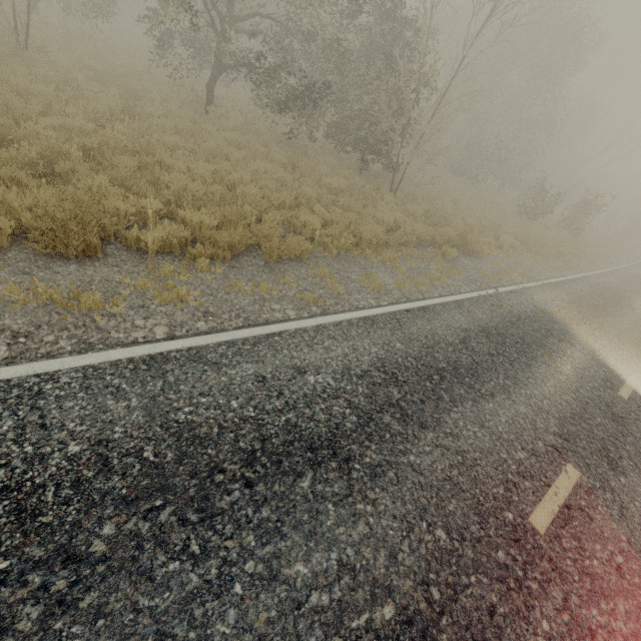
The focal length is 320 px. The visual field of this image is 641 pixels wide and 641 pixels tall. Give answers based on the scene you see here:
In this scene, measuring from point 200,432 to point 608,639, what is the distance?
13.3ft

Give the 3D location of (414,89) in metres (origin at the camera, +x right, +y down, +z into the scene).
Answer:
(3.91, -9.63, 13.37)

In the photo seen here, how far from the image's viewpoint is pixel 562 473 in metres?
4.19

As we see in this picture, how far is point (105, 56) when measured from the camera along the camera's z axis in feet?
52.3

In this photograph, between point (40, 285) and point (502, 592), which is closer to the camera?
point (502, 592)

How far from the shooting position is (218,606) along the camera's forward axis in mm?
2121

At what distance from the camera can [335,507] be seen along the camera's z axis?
9.43ft

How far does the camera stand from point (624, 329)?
10352mm

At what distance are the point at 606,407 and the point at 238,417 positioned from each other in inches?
265

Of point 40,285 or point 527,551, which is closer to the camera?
point 527,551

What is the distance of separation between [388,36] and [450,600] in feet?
66.9

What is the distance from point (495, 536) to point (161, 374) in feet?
12.4

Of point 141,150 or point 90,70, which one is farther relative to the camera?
point 90,70

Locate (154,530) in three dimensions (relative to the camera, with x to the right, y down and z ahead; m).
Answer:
(-1.20, 1.52, 2.33)

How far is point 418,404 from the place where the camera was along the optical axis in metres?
4.32

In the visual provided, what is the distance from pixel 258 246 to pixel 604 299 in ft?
45.4

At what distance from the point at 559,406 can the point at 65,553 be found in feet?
21.7

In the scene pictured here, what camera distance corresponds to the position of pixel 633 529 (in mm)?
3877

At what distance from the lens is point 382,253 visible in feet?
28.2

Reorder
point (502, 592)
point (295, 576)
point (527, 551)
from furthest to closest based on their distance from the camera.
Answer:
point (527, 551) > point (502, 592) > point (295, 576)

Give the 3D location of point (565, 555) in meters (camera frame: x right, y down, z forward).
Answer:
(2.51, 2.40, 3.28)

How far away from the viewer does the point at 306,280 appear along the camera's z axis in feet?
20.9

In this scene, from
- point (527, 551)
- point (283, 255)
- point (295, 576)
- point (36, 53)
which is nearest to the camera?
point (295, 576)
